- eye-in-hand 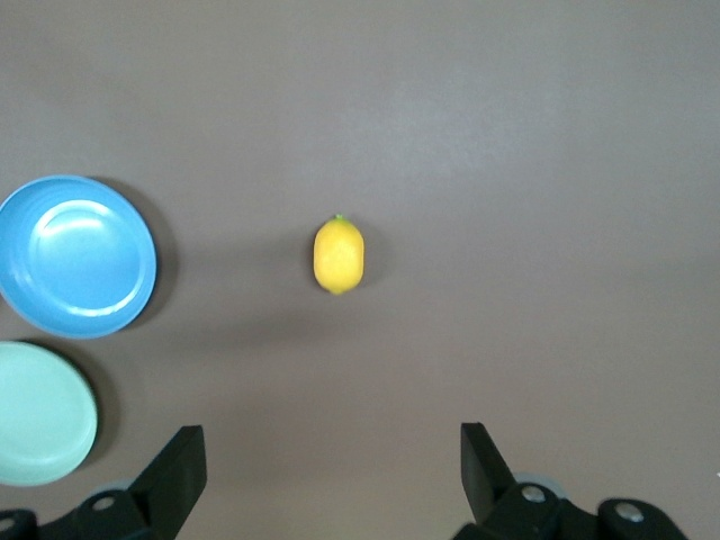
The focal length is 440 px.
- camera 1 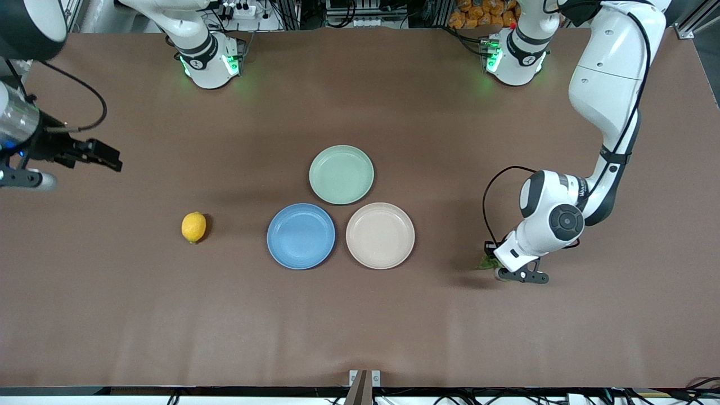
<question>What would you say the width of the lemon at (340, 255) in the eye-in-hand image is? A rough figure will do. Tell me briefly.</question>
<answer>Around 0.06 m across.</answer>
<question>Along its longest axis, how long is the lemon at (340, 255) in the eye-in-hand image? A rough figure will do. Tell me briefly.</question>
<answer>It comes to about 0.09 m.</answer>
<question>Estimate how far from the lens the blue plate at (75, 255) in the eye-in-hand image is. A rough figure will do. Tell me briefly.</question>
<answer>About 0.54 m from the camera.</answer>
